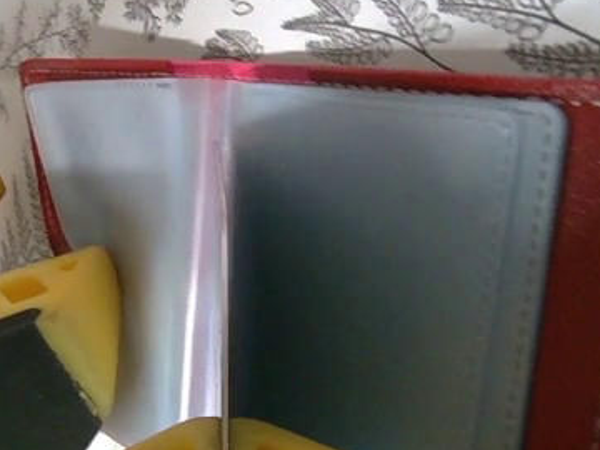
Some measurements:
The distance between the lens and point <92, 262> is 15.2 cm.
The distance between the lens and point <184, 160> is 13.0 cm.
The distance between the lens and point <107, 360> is 14.4 cm.
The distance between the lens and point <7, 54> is 23.5 cm.
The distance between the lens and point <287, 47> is 11.9 cm.
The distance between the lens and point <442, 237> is 9.2 cm.
